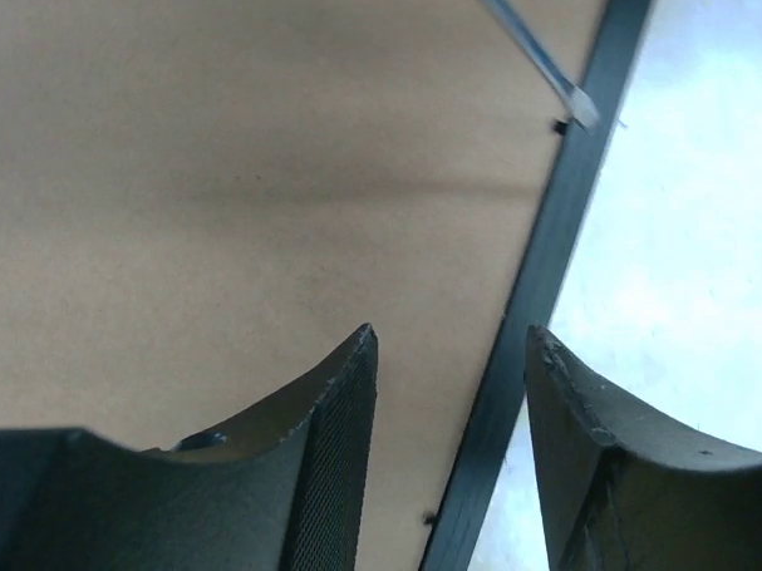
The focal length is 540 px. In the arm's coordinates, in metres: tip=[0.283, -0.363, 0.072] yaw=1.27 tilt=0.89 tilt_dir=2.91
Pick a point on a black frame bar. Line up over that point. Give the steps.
Black frame bar: at (614, 49)
Where the gripper would land: (463, 325)
Offset right in the image ≈ 0.055 m
Offset up in the image ≈ 0.101 m
Image right, in the arm's axes = (cos(yaw), sin(yaw)) = (cos(1.27), sin(1.27)) = (0.296, 0.955)
Image up, in the arm's axes = (-sin(yaw), cos(yaw)) = (-0.955, 0.296)
Move = offset right · image right + offset up · image up = 0.055 · (0.296, 0.955) + 0.101 · (-0.955, 0.296) = (-0.080, 0.082) m
Target = tip + move = (0.283, -0.363) + (-0.080, 0.082) = (0.203, -0.281) m
Distance to move = √((-0.080)² + 0.082²) = 0.115 m
Already lined up (within 0.02 m)? 0.115 ≥ 0.02, so no
